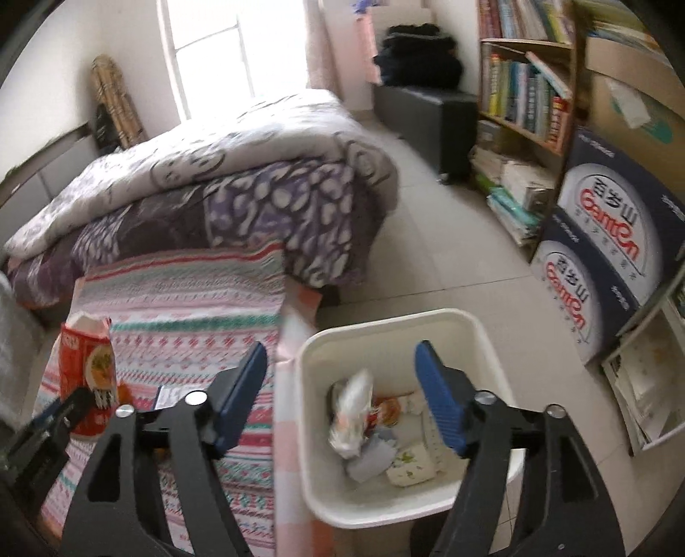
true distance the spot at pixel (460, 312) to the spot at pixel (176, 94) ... 2.841 m
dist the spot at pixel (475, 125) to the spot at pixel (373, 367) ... 0.998 m
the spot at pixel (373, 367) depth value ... 0.340 m
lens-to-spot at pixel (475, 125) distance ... 0.821 m
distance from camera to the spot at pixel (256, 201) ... 0.431 m
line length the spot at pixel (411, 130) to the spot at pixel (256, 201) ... 1.153 m
